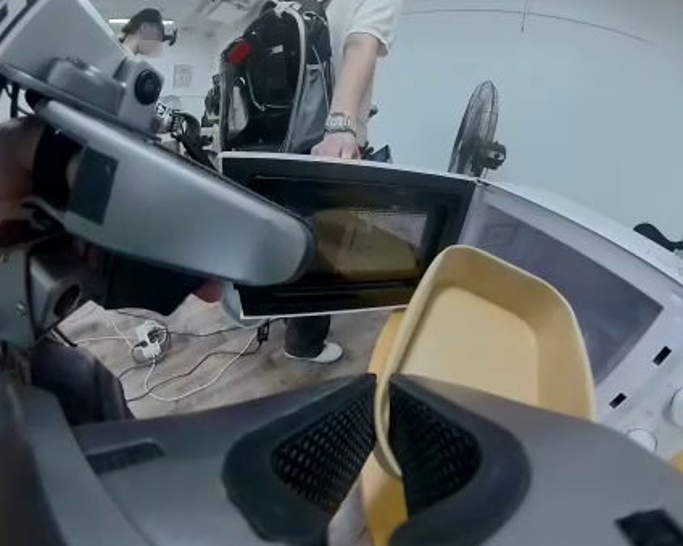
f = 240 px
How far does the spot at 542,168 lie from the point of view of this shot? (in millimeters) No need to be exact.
1135

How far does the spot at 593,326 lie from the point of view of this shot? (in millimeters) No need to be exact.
281

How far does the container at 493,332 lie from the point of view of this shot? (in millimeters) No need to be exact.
152

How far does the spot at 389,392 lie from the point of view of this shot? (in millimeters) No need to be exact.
108

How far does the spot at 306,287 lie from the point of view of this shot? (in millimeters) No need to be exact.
369

